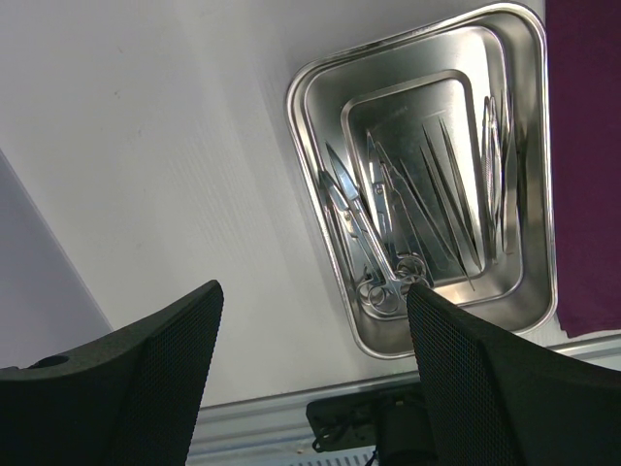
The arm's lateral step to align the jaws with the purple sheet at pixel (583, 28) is 6.9 in right.
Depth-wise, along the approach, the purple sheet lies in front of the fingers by 7.1 in.
